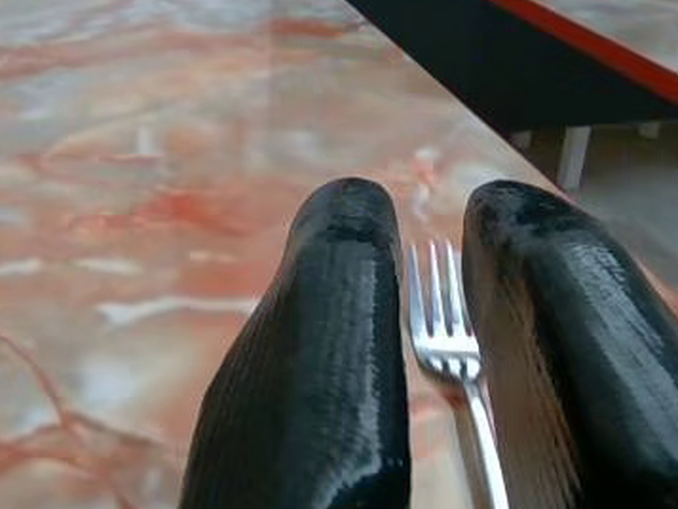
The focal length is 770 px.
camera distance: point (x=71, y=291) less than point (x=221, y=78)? Yes
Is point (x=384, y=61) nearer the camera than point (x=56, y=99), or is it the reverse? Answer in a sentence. That's point (x=56, y=99).
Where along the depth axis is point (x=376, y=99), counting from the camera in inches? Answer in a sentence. It's 16.9 in away.
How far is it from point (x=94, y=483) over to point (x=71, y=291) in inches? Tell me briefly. About 3.4 in, straight-line.
